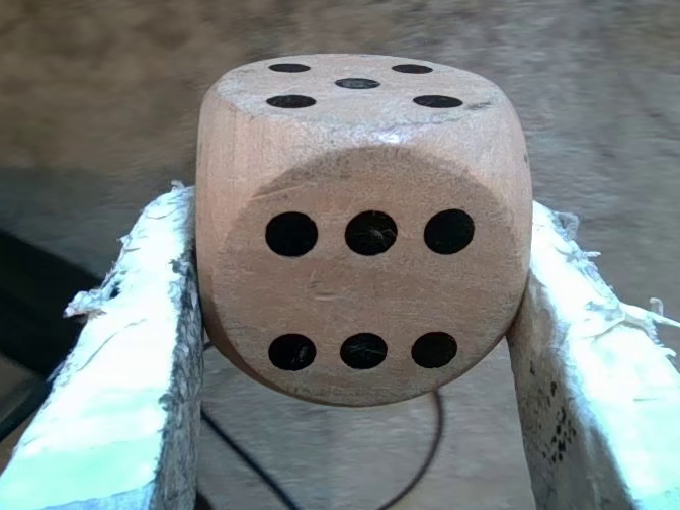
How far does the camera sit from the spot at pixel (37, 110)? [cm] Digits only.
51.5
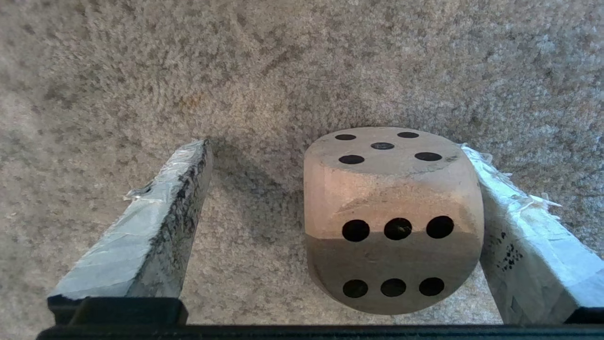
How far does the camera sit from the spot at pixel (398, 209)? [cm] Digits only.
8.0
